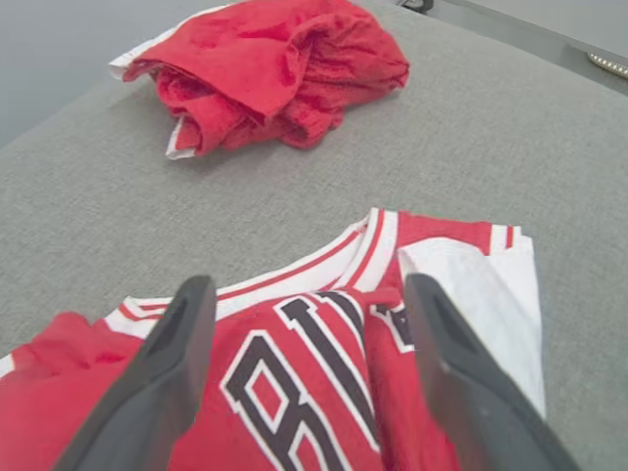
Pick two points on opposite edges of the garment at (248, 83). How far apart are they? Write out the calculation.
True size ≈ 14.4 cm
Edge pixels: (177, 123), (371, 15)
Apparent size = √((371 − 177)² + (123 − 15)²) = 222 px
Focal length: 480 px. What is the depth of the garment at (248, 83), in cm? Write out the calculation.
Depth = focal length × true size / apparent size = 480 × 14.4 / 222 = 31.1 cm
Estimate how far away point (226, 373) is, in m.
0.16
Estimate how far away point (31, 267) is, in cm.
25.6
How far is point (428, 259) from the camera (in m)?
0.22
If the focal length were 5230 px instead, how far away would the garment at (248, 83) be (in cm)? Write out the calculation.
Depth = focal length × true size / apparent size = 5230 × 14.4 / 222 = 339.2 cm
